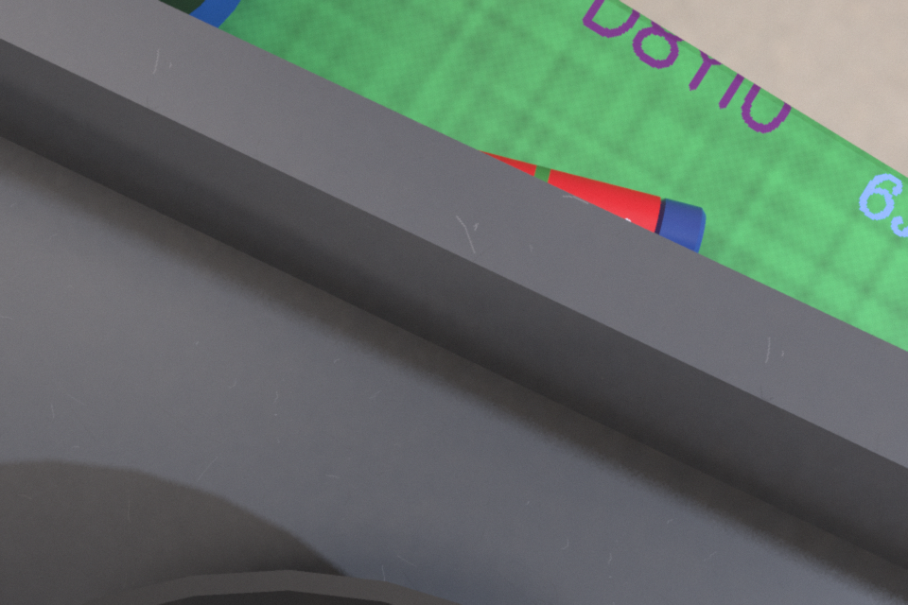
- What distance is point (468, 422) from the camera at?
1) 24.9 centimetres
2) 11.6 centimetres
3) 5.4 centimetres
4) 2.5 centimetres
- 1
- What's the depth of point (479, 168) in this frame?
1) 23.0 centimetres
2) 13.6 centimetres
- 2
- So how far is point (302, 74) from point (468, 422)?
1) 5.9 centimetres
2) 12.3 centimetres
- 2
- From where this photo was taken, how far away is point (575, 33)?
1) 26.2 centimetres
2) 11.2 centimetres
3) 17.1 centimetres
4) 7.3 centimetres
- 1
